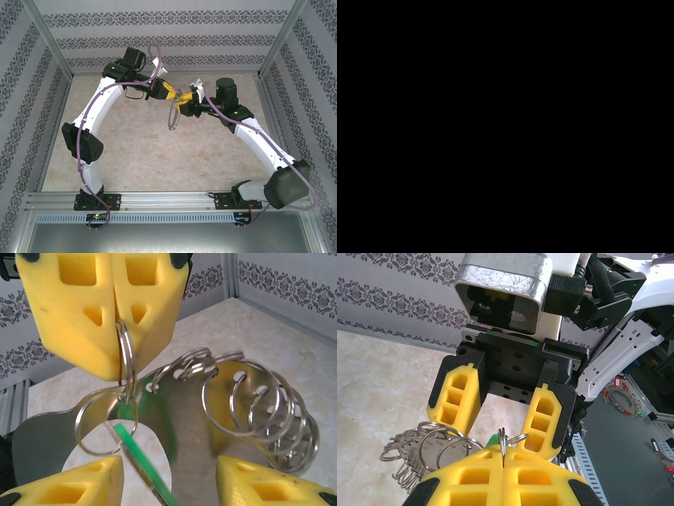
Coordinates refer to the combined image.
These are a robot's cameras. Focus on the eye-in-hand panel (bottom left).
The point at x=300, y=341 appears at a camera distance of 572 mm.
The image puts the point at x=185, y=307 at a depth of 817 mm.
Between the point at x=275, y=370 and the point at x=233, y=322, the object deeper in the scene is the point at x=233, y=322.
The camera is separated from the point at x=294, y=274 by 592 mm.
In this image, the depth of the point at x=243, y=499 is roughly 62 mm.
